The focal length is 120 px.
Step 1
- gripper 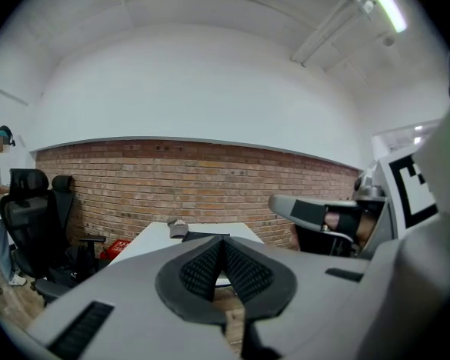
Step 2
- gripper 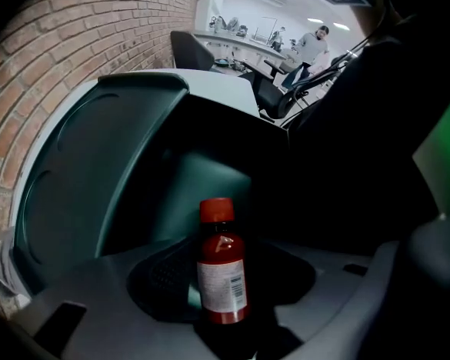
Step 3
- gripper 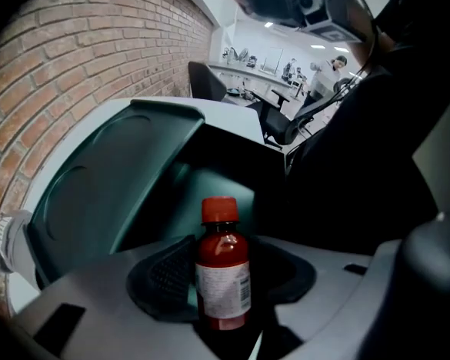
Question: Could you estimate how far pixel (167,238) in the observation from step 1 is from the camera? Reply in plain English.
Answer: The scene depth at pixel (167,238) in the observation from step 1 is 651 mm.

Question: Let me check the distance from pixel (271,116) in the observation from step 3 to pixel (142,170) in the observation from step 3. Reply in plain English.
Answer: A string stretched from pixel (271,116) in the observation from step 3 to pixel (142,170) in the observation from step 3 would measure 1144 mm.

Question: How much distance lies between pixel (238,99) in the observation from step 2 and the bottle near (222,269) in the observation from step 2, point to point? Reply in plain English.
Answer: The direct distance between pixel (238,99) in the observation from step 2 and the bottle near (222,269) in the observation from step 2 works out to 280 mm.

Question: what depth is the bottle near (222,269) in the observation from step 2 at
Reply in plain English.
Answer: As far as I can tell, the bottle near (222,269) in the observation from step 2 is 69 mm from the camera.

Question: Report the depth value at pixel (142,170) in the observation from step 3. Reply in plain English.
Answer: From where the picture was taken, pixel (142,170) in the observation from step 3 is about 94 mm away.

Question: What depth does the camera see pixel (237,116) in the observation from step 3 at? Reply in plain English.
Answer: In camera coordinates, pixel (237,116) in the observation from step 3 has a depth of 297 mm.

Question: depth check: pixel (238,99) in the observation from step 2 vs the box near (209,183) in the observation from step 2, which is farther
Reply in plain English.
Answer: When pixel (238,99) in the observation from step 2 and the box near (209,183) in the observation from step 2 are compared by camera distance, the farther is pixel (238,99) in the observation from step 2.

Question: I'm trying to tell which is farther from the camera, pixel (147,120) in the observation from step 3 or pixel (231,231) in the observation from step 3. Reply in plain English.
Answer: Measured from the camera, the farther of pixel (147,120) in the observation from step 3 and pixel (231,231) in the observation from step 3 is pixel (147,120) in the observation from step 3.

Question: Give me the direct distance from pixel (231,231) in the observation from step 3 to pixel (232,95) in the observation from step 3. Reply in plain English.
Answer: The distance separating pixel (231,231) in the observation from step 3 and pixel (232,95) in the observation from step 3 is roughly 2745 mm.

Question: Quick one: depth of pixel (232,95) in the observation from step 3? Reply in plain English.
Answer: From the lens, pixel (232,95) in the observation from step 3 is about 2121 mm away.

